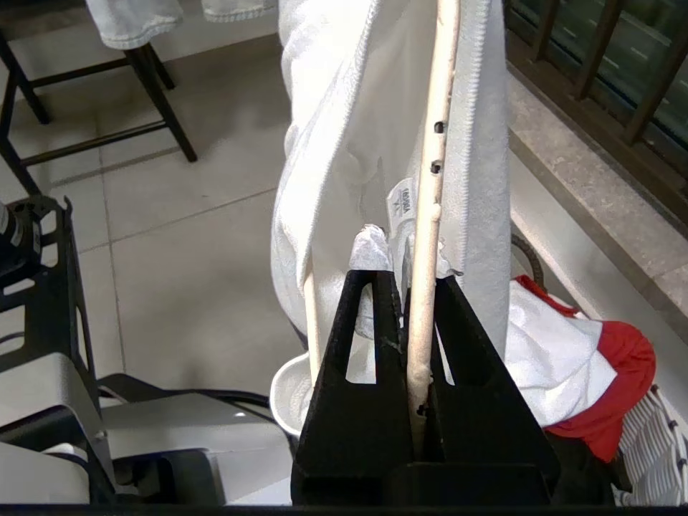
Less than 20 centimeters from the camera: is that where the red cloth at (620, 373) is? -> nope
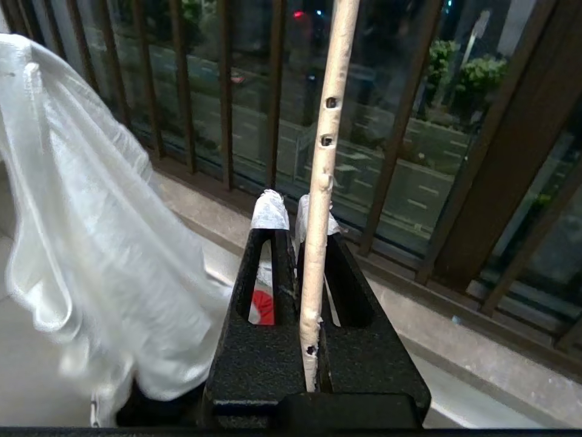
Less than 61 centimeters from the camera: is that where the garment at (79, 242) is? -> yep
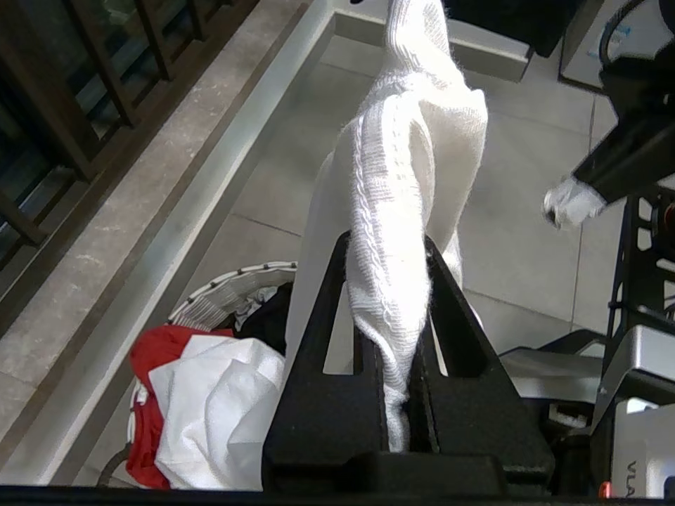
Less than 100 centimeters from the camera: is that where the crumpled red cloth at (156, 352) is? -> yep
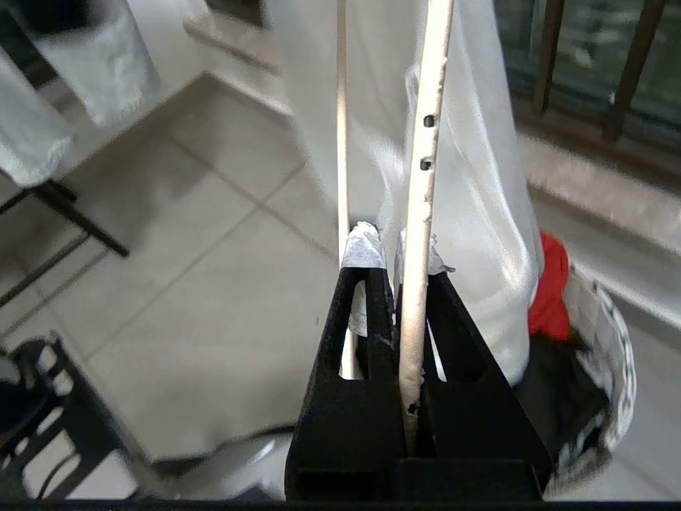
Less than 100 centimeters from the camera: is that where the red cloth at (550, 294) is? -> yep
